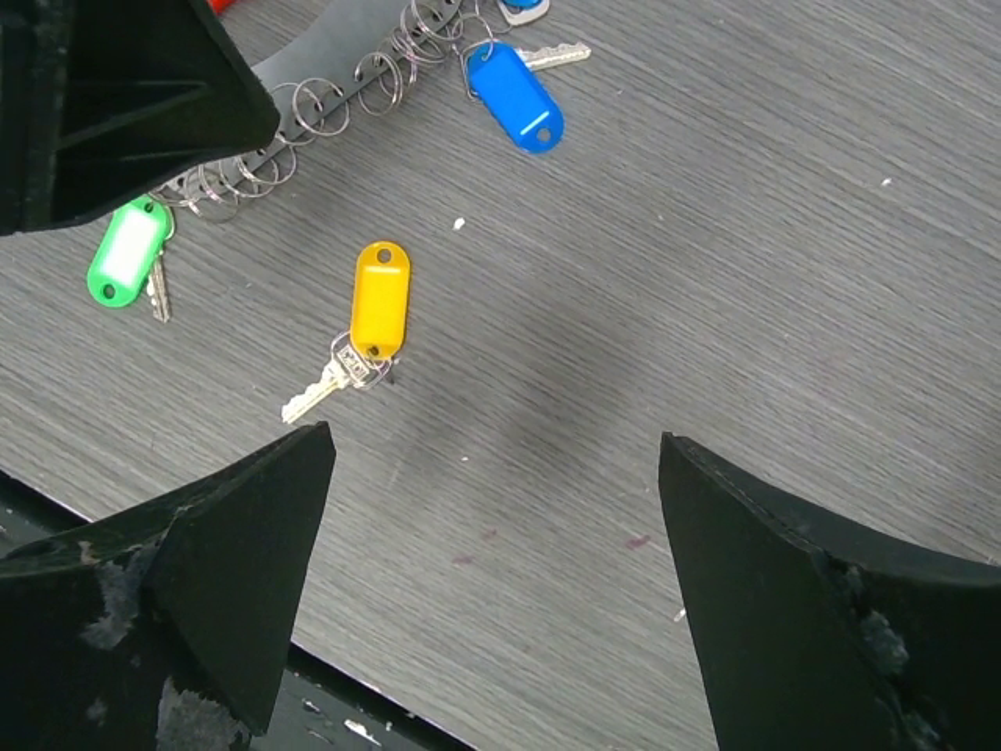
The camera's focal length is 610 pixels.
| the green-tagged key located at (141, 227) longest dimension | 0.049 m |
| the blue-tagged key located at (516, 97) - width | 0.022 m |
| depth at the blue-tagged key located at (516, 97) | 0.244 m |
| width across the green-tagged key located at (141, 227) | 0.022 m |
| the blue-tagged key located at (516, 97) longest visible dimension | 0.049 m |
